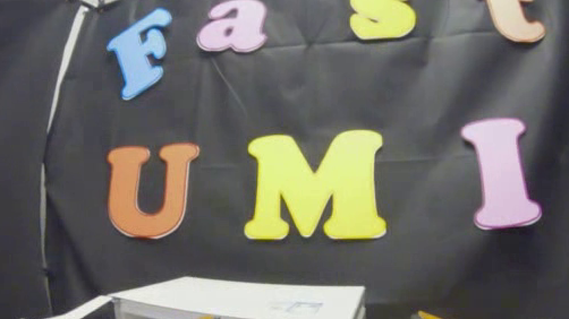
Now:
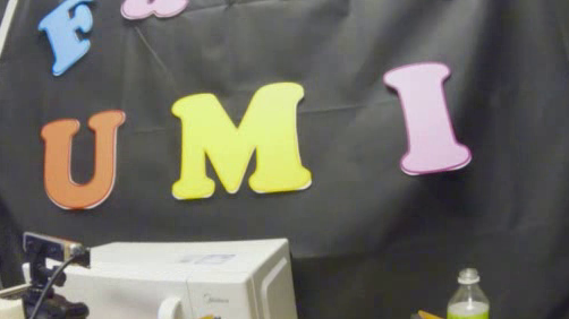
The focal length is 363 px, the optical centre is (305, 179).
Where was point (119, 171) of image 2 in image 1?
[190, 205]
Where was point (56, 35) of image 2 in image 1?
[126, 58]
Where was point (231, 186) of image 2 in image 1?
[306, 229]
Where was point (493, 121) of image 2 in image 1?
[561, 177]
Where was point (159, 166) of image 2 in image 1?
[232, 204]
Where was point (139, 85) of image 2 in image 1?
[214, 119]
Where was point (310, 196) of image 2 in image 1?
[383, 244]
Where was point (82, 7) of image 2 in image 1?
[154, 31]
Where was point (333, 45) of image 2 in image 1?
[412, 94]
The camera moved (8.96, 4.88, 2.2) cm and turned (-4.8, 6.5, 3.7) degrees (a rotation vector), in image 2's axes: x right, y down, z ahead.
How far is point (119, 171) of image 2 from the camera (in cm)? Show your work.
Same point in image 1: (190, 205)
Lens distortion: too large to triangulate
Estimated depth: about 87.9 cm
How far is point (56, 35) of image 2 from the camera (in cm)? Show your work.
Same point in image 1: (126, 58)
Lens distortion: too large to triangulate
Estimated depth: about 92.3 cm
